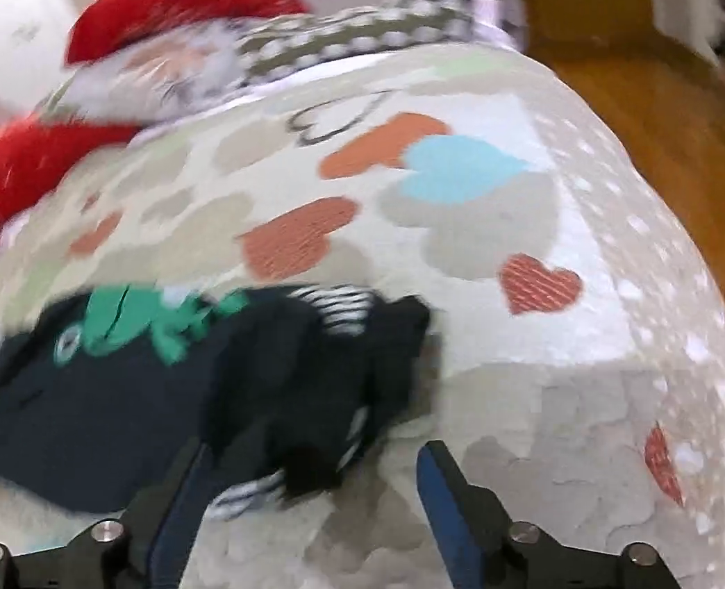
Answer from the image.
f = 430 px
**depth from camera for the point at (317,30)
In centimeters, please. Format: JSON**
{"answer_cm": 61}

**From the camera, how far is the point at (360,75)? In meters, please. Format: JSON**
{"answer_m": 0.55}

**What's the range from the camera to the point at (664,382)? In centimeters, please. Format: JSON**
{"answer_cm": 15}

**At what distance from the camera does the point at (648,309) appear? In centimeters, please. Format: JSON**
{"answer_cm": 18}

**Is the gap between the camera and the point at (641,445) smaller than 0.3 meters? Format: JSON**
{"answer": true}

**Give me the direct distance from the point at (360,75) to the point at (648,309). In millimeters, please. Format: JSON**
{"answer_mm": 505}

